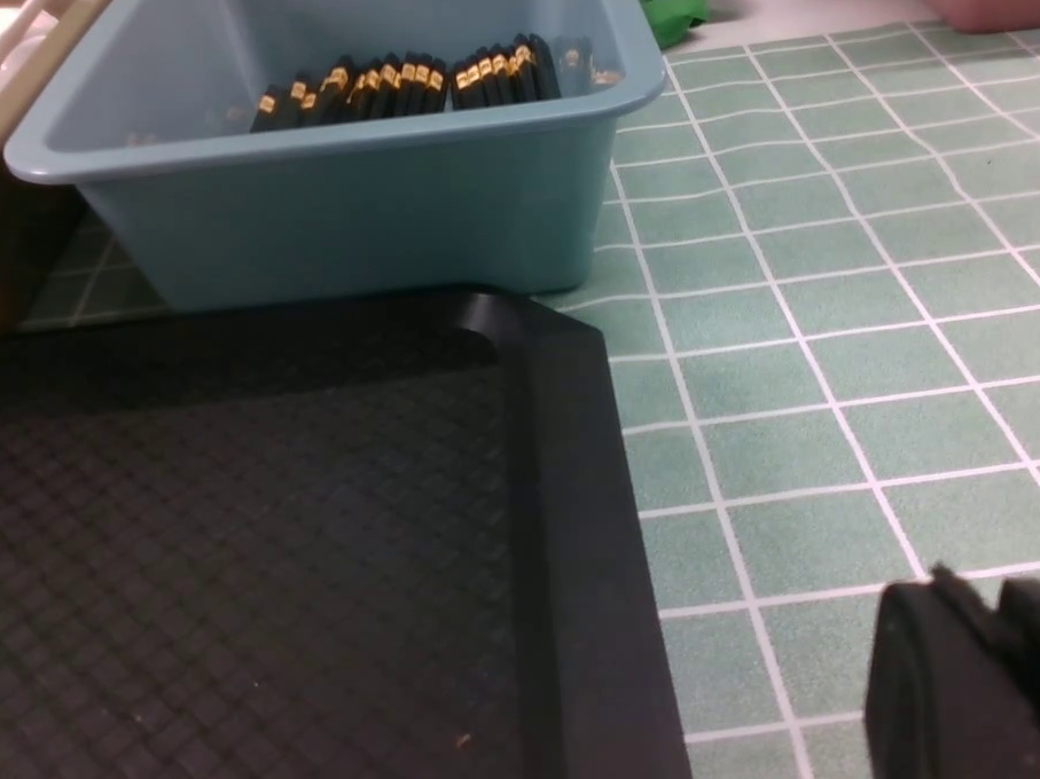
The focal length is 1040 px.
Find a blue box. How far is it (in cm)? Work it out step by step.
Location: (344, 218)
Edges: (14, 132), (614, 132)
Span in pixels = 614 - 14 = 600 px
Actual span ≈ 20.8 cm
Distance = focal length × actual span / span in pixels = 1040 × 20.8 / 600 = 36.1 cm
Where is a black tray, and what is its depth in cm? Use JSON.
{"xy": [172, 527], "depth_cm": 32.4}
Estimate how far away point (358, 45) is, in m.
0.60
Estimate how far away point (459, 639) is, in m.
0.28
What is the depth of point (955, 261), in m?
0.39
